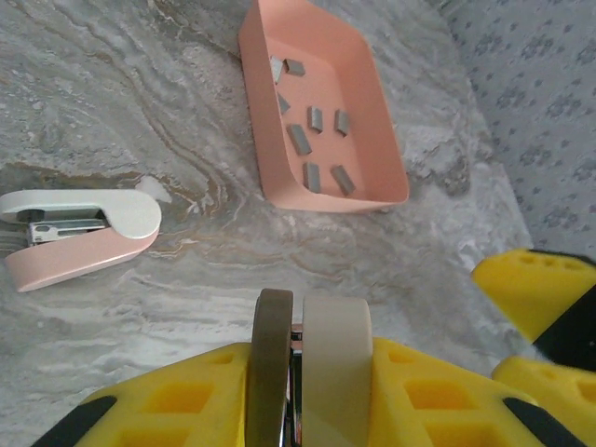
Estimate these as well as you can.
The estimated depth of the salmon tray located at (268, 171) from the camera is 10.2 inches.
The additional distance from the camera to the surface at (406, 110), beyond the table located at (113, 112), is 9.3 inches.
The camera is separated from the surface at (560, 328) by 8.4 inches.
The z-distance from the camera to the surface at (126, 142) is 8.6 inches.
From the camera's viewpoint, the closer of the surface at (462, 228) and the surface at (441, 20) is the surface at (462, 228).
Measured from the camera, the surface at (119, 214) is 7.0 inches away.
